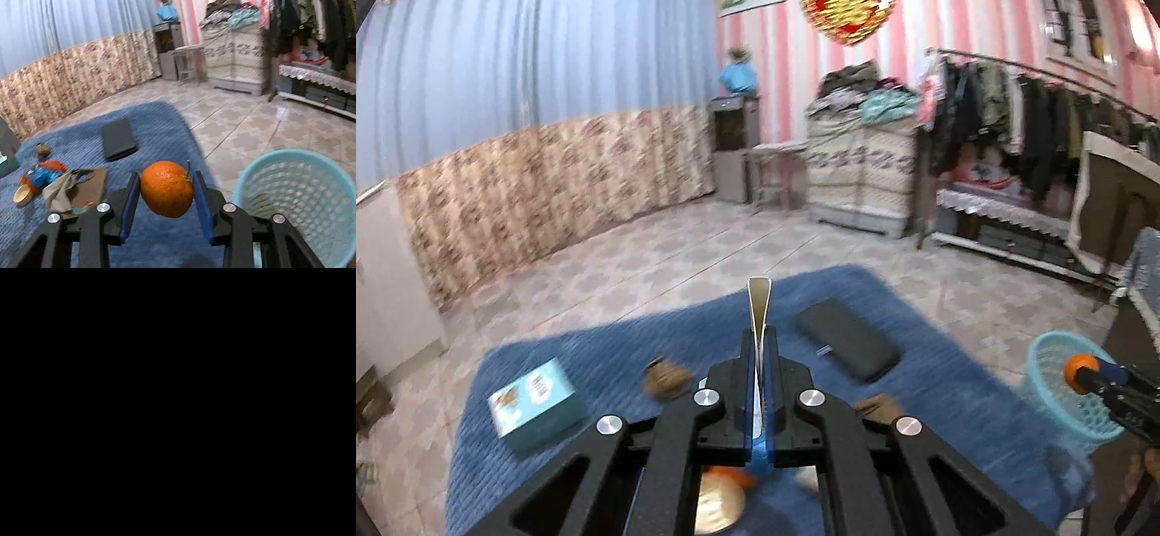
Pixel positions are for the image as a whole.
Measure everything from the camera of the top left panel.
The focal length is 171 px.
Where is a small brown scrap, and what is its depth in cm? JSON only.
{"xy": [42, 150], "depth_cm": 38.6}
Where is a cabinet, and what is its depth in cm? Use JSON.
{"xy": [234, 52], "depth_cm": 168.0}
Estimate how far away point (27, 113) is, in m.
1.812
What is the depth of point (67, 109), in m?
2.218
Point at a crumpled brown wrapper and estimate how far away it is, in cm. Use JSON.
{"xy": [58, 194], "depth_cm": 24.5}
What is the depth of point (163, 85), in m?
2.686
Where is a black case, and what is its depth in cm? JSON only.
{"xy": [119, 139], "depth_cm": 39.0}
